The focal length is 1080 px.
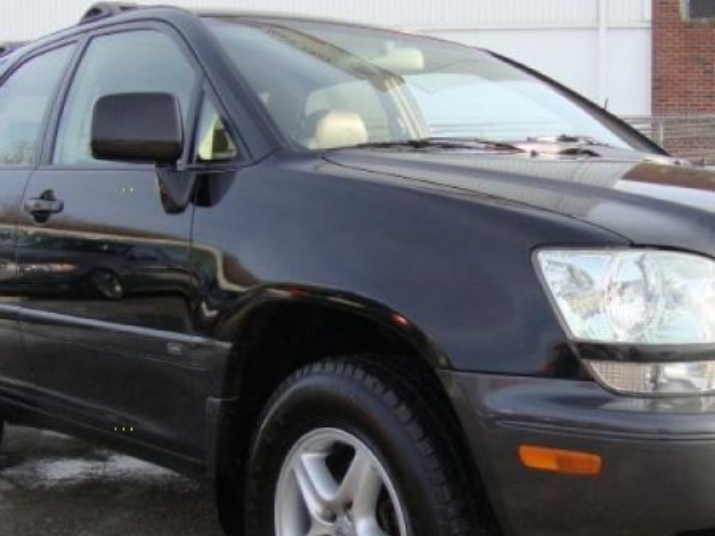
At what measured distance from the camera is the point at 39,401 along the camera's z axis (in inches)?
150

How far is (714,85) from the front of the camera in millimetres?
19716

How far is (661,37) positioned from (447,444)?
1900 cm

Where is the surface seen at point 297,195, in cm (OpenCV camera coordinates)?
(-14, -18, 269)

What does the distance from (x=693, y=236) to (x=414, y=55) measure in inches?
66.4

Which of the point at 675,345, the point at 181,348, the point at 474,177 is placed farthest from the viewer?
the point at 181,348

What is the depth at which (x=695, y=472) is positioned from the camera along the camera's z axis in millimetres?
1963

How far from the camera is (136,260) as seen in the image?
317cm

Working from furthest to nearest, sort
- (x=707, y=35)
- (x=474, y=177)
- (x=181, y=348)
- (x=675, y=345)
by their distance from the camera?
(x=707, y=35) → (x=181, y=348) → (x=474, y=177) → (x=675, y=345)

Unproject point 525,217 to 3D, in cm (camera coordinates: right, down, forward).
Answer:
(35, -10, 223)

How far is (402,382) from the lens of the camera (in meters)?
2.38

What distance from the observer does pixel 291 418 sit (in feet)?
8.53

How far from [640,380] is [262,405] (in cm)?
120

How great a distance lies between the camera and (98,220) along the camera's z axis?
338cm

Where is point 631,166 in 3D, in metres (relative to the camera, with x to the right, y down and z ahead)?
(0.74, -0.27, 2.91)

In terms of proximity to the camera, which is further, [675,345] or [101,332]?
[101,332]

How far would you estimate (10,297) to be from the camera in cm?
385

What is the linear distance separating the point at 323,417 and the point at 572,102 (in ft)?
6.30

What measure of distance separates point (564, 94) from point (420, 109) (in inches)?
36.4

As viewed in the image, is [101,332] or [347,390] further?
[101,332]

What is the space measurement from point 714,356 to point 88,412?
2139 mm

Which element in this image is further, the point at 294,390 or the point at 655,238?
the point at 294,390

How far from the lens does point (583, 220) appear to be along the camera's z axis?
2.21m
